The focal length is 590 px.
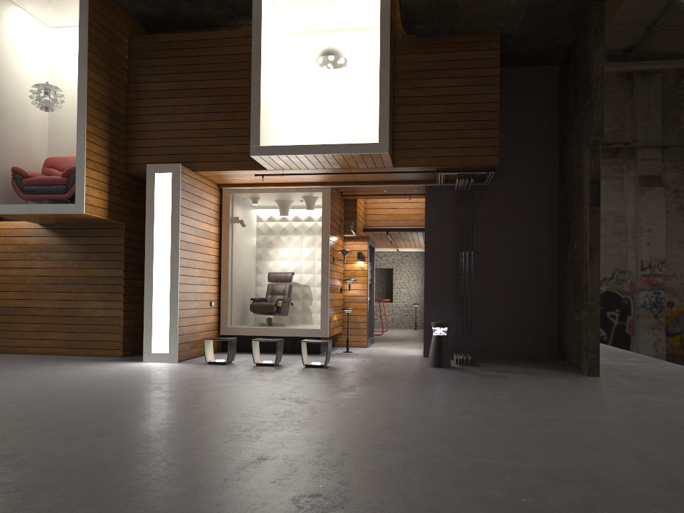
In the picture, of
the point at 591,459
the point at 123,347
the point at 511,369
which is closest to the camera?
the point at 591,459

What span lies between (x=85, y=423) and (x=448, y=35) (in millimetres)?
7508

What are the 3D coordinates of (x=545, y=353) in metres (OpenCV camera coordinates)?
(3.48, 1.14, 10.11)

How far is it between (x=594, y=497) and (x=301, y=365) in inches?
244

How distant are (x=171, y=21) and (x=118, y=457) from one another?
340 inches

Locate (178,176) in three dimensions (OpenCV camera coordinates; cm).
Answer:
(-254, -171, 917)

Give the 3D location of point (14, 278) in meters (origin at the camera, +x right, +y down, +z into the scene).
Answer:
(-5.59, -0.13, 10.10)

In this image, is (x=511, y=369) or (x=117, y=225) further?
(x=117, y=225)

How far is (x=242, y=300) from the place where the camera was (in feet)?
38.2

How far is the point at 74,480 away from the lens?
3.34 meters

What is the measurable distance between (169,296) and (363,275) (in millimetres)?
4376

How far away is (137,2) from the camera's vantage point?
9521 mm

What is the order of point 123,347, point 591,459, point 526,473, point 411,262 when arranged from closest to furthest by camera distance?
1. point 526,473
2. point 591,459
3. point 123,347
4. point 411,262

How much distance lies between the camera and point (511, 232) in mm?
10233

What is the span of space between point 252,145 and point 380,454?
18.9ft

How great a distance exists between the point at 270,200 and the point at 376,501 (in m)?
9.15

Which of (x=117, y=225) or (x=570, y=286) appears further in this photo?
(x=117, y=225)

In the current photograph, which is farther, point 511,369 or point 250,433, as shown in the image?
point 511,369

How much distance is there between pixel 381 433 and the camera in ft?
15.1

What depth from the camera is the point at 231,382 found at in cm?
716

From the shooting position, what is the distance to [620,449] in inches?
164

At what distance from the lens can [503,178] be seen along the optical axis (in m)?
10.3

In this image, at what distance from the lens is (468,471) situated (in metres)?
3.62
